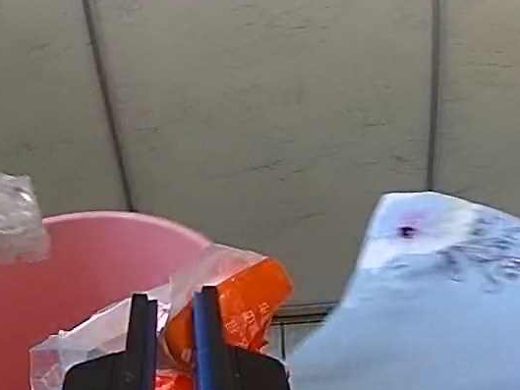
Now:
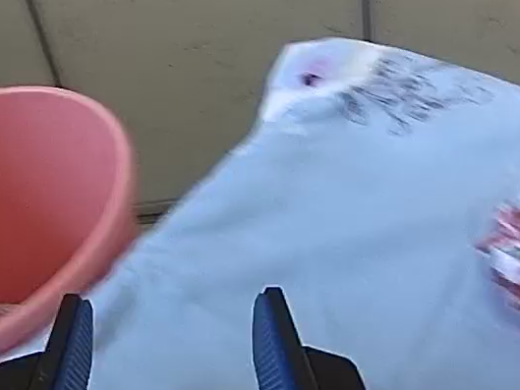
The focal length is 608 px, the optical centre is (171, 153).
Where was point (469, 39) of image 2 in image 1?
out of view
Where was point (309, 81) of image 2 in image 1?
[405, 233]
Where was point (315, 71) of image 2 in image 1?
[411, 224]
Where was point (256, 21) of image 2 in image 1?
[327, 145]
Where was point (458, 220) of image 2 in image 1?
out of view
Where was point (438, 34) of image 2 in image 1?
[497, 166]
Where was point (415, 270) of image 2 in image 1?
out of view
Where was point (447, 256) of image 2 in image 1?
out of view
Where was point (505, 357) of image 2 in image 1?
out of view
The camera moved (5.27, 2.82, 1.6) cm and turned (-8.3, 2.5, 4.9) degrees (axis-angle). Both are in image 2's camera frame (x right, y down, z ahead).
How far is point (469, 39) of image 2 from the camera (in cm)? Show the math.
In image 1: out of view, so can't triangulate
Depth ~ 71.6 cm
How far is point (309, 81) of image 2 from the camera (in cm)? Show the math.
In image 1: (405, 233)
Lens distortion: too large to triangulate
Depth ~ 36.1 cm
